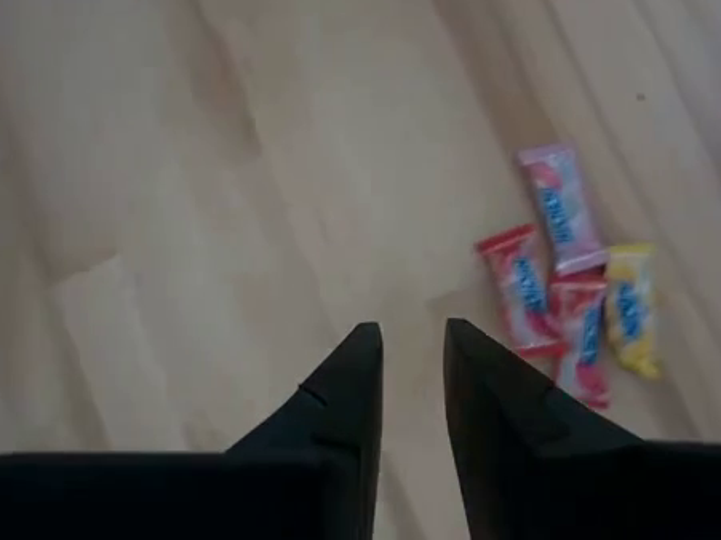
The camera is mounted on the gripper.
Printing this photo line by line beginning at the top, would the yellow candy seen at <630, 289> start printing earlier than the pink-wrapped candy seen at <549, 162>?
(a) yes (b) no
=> b
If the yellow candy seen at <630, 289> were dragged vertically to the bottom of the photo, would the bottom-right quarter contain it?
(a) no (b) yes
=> b
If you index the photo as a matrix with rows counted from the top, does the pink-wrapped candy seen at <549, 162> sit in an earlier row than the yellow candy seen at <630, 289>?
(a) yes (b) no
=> a
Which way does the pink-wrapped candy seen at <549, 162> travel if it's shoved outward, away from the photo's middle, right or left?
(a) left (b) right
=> b
